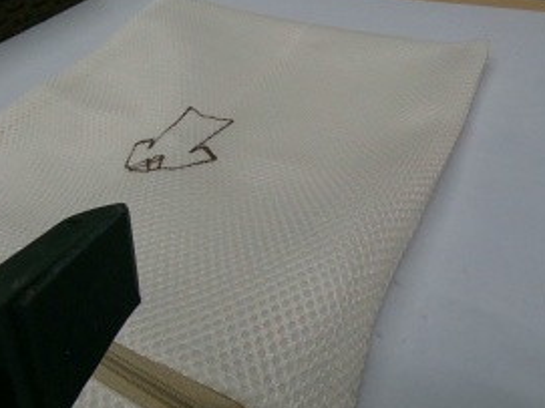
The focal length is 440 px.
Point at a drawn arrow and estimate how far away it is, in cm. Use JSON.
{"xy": [182, 143], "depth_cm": 27.2}
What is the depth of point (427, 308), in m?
0.18
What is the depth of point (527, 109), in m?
0.28
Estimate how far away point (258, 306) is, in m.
0.18
